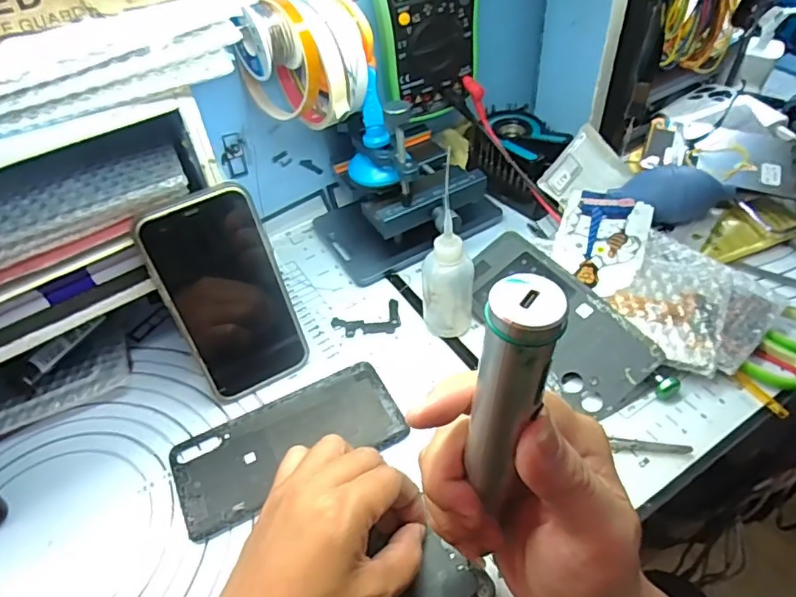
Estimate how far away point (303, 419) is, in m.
0.385
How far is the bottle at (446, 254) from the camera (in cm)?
39.1
